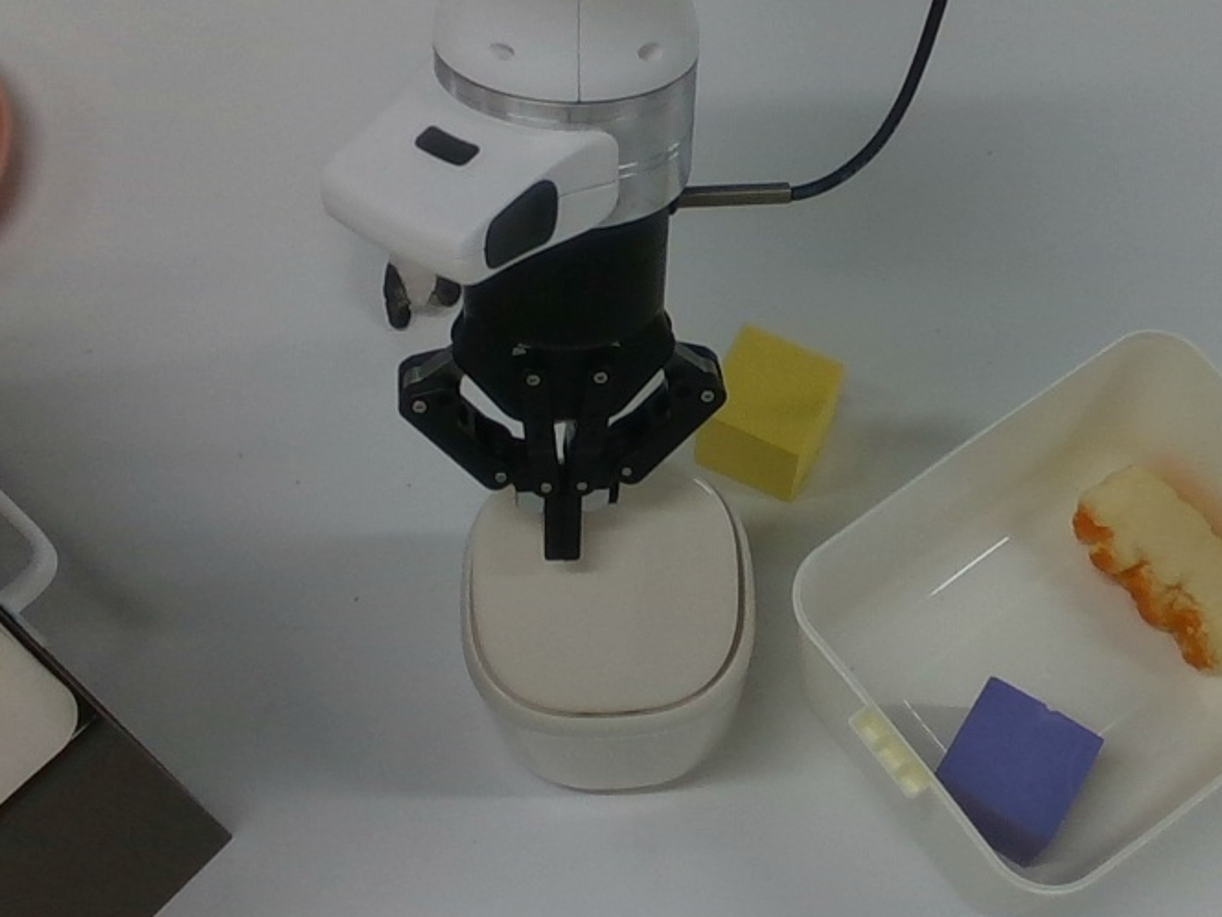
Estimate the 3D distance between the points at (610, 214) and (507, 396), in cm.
10.9
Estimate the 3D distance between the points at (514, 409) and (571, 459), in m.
0.034
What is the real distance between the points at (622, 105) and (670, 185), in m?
0.045
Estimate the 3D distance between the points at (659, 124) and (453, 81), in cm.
6.7
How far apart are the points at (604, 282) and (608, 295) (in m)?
0.006
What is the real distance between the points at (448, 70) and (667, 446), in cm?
18.5
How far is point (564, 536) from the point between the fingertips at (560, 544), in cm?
0.9
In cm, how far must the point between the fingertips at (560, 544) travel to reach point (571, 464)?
5.6
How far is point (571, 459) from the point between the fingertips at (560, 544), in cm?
5.8
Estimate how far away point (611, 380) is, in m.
0.615
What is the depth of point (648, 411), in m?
0.653
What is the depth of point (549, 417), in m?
0.627
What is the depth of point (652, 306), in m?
0.594
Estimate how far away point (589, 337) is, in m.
0.580
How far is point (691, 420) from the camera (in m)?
0.644
